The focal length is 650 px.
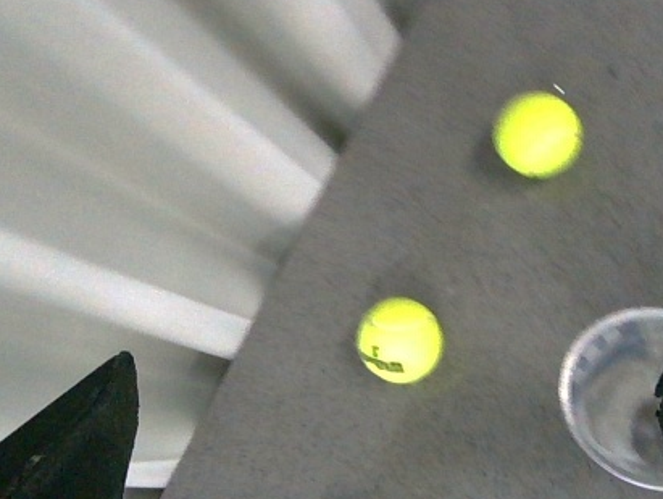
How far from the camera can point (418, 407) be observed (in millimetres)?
546

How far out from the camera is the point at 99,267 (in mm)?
479

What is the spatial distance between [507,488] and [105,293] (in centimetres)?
34.0

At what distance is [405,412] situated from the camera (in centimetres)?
55.0

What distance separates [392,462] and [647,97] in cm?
37.5

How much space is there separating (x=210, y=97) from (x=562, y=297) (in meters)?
0.321

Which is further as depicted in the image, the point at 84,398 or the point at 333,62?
the point at 333,62

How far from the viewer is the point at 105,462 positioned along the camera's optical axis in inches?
3.55

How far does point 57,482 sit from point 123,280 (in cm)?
44.3

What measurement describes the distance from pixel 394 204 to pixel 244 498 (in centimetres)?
31.1

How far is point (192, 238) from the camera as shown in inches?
21.75

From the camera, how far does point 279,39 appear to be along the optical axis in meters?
0.545

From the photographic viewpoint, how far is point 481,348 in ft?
1.770

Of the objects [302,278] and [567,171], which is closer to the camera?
[567,171]

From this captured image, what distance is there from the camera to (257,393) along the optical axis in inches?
24.75

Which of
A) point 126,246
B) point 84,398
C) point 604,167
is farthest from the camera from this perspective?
point 604,167

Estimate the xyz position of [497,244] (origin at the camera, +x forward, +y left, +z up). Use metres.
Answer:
(0.567, -0.146, 0.004)

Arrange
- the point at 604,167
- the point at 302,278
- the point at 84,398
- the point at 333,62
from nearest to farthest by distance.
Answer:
the point at 84,398
the point at 604,167
the point at 333,62
the point at 302,278

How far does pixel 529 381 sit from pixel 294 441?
21.8 centimetres

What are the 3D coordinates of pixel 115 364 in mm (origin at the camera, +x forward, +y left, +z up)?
(96, 32, -17)

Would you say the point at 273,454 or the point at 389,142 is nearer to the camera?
the point at 273,454

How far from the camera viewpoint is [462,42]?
26.05 inches

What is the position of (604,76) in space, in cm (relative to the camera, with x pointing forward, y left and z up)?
(56.7, -24.1, 15.3)
